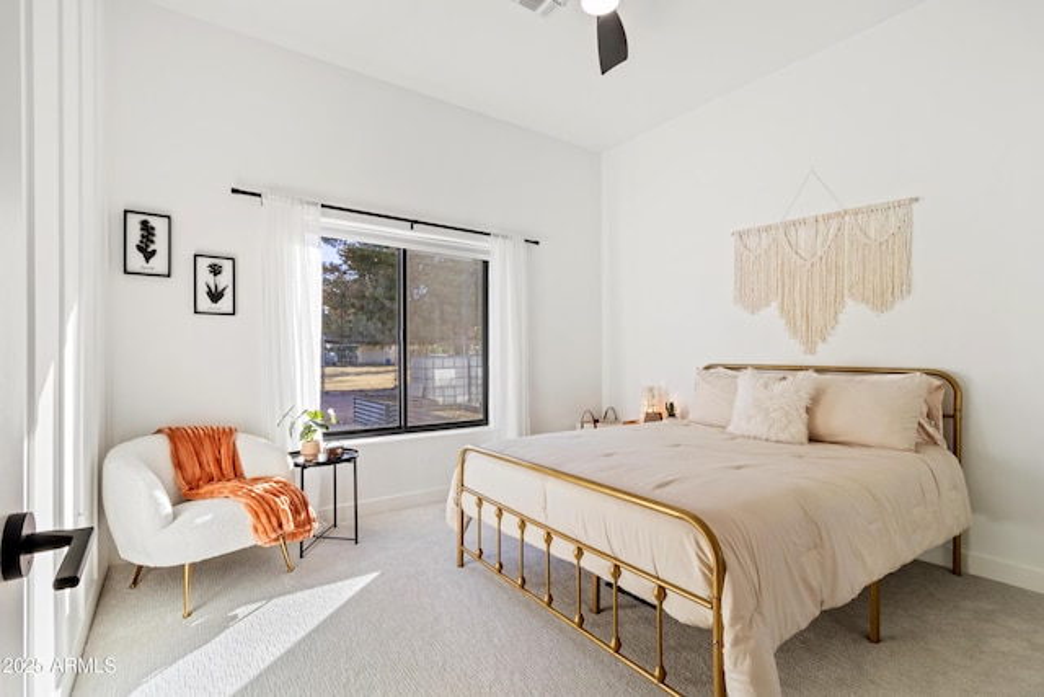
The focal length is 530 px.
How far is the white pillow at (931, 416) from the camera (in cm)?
287.1
